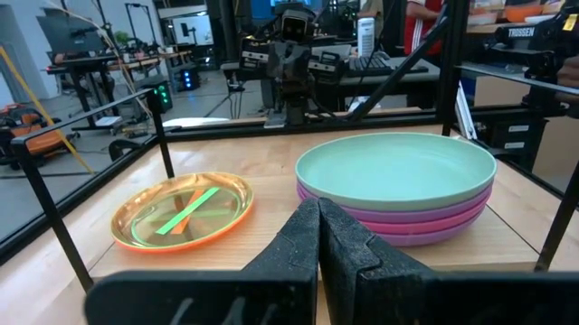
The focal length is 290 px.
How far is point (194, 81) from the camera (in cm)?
455.5
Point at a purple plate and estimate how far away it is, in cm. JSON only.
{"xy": [381, 217], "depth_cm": 23.7}
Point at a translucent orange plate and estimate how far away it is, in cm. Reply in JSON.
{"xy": [185, 210], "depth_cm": 35.4}
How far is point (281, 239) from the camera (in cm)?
7.3
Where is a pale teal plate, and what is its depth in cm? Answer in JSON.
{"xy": [381, 171], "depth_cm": 36.7}
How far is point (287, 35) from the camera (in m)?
0.541
